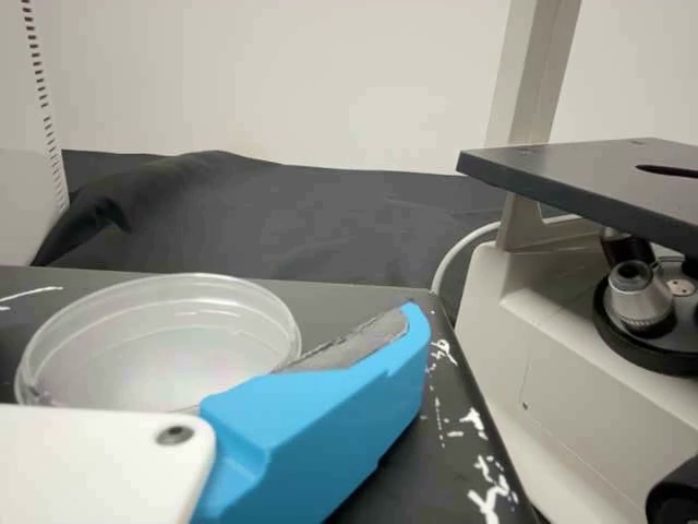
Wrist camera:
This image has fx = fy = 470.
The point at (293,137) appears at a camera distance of 119.0 cm.
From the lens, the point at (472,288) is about 31.9 cm away.
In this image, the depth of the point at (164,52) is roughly 113.5 cm.
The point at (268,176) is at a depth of 100.3 cm.
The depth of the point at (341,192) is 92.6 cm.
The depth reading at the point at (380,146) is 117.6 cm.
